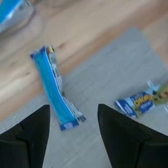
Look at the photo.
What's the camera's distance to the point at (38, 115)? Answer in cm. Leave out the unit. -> 8.2
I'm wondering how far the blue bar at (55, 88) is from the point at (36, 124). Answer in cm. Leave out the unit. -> 15.3
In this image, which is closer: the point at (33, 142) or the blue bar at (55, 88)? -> point at (33, 142)
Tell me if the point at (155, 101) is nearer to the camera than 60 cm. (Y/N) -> Y
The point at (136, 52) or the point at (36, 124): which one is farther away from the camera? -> point at (136, 52)
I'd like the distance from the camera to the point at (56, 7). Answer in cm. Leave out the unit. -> 26.6
